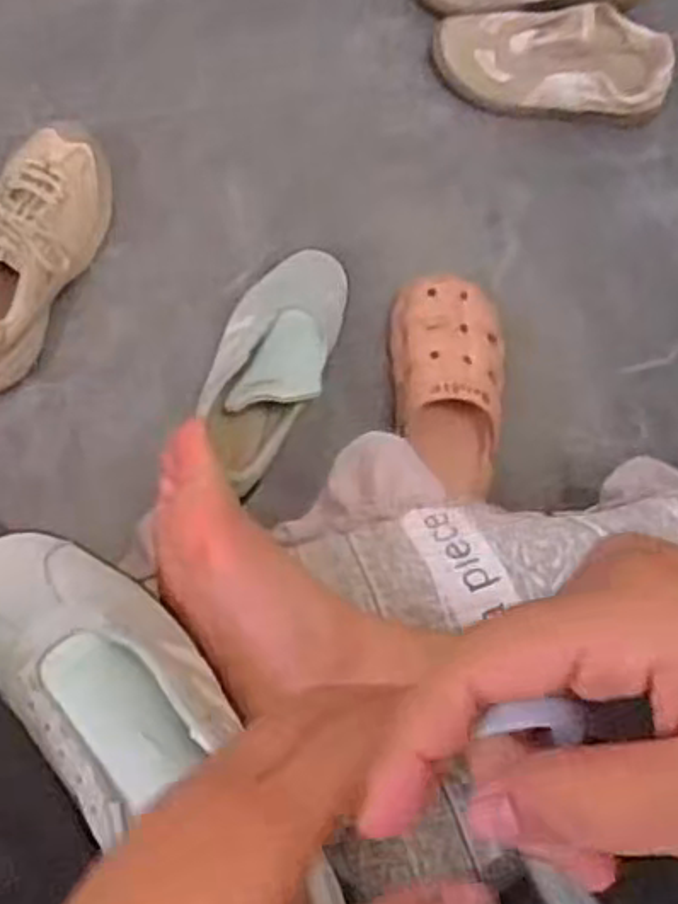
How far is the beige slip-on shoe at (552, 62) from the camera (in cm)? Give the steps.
Opposite edges: (430, 51), (675, 65)
Real span across the line of sight: about 24.2 cm
Span in pixels = sqrt((675 - 430)^2 + (65 - 51)^2) = 245 px
Focal length: about 990 px
Distance = focal length * real span / span in pixels = 990 * 24.2 / 245 = 97.8 cm
